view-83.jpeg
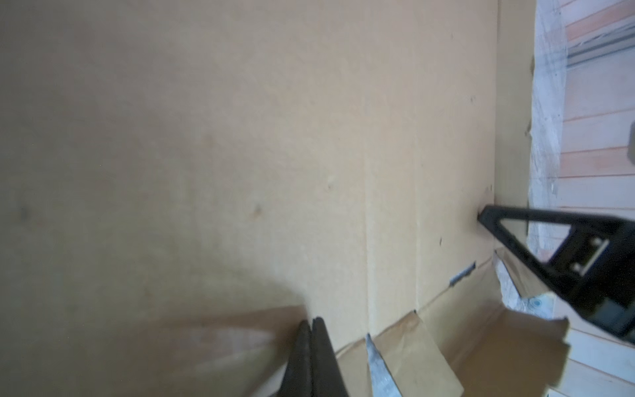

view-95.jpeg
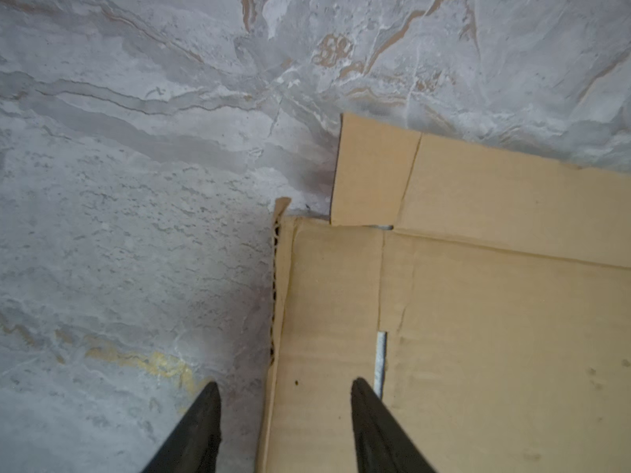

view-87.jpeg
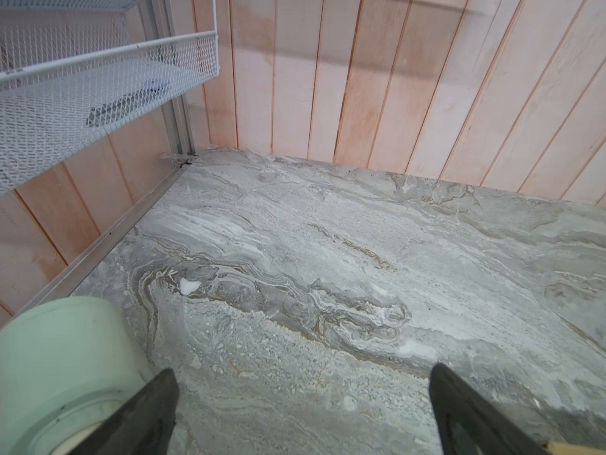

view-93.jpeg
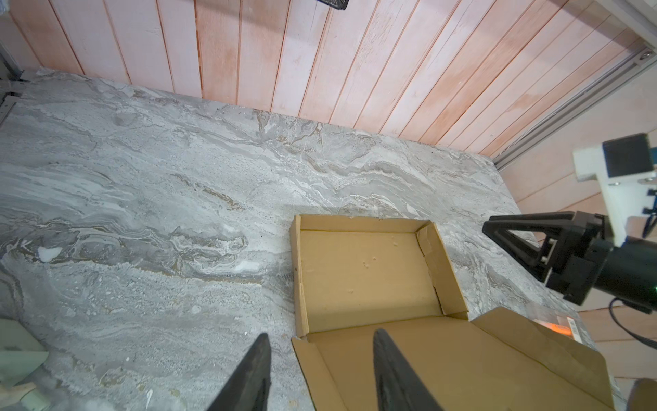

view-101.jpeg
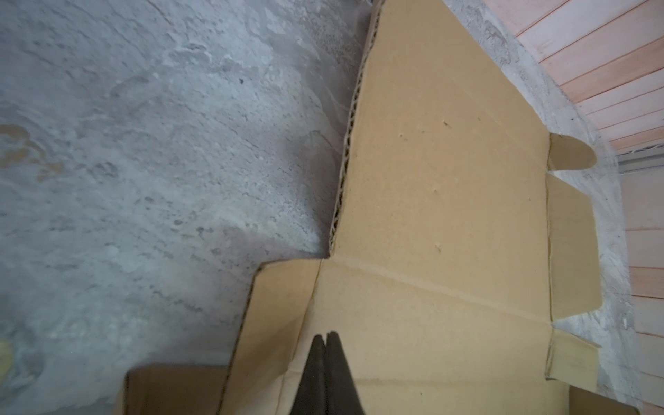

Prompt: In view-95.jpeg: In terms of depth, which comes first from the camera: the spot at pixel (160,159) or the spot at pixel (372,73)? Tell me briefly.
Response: The spot at pixel (160,159).

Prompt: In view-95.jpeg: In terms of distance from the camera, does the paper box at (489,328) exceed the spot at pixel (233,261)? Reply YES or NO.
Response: YES

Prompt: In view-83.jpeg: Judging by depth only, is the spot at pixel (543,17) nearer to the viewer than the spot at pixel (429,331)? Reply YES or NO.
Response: NO

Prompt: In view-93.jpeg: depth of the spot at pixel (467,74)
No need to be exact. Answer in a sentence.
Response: I'd say 21 inches.

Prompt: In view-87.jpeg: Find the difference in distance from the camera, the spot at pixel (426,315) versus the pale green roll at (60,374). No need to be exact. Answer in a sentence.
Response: The spot at pixel (426,315) is farther by 6 inches.

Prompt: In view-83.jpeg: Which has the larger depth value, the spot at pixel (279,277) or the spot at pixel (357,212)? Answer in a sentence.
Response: The spot at pixel (357,212) is deeper.

